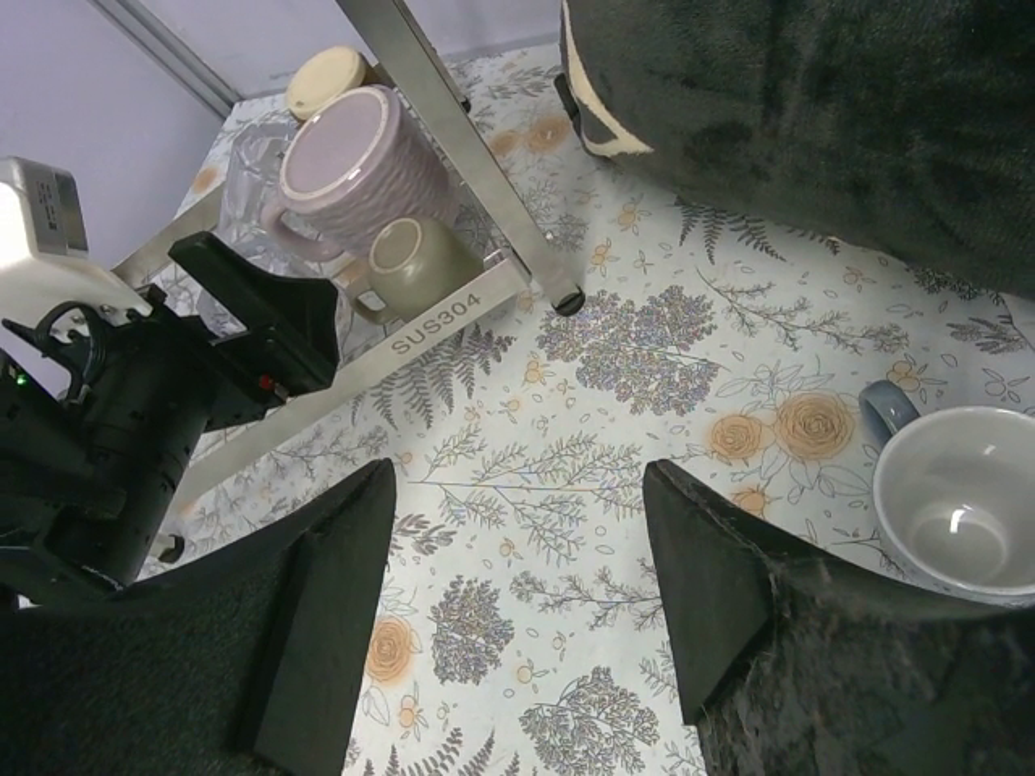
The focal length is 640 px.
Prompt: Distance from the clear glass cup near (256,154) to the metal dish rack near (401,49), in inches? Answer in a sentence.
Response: My estimate is 9.7 inches.

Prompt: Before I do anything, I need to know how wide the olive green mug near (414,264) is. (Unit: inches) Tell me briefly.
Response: Around 2.2 inches across.

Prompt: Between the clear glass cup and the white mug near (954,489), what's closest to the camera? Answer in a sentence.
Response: That would be the white mug.

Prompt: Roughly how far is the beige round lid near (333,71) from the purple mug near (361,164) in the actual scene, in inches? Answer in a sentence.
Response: They're about 4.8 inches apart.

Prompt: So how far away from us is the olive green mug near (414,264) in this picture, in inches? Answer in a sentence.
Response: That's 14.7 inches.

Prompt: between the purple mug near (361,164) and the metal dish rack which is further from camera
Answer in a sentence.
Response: I think the purple mug.

